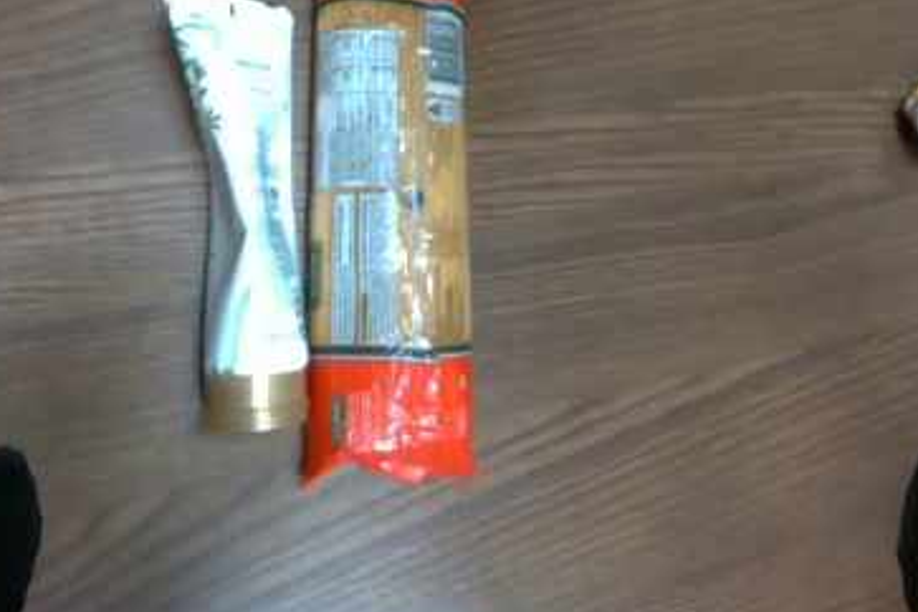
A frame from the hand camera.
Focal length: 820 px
Operator: Can you tell how far the orange pasta bag at 388,269 is from the camera (inches)?
Robot: Looks like 15.9 inches.
Operator: How should I move, left or right, to get my gripper in line with the orange pasta bag at 388,269?
Robot: I'm going with left.
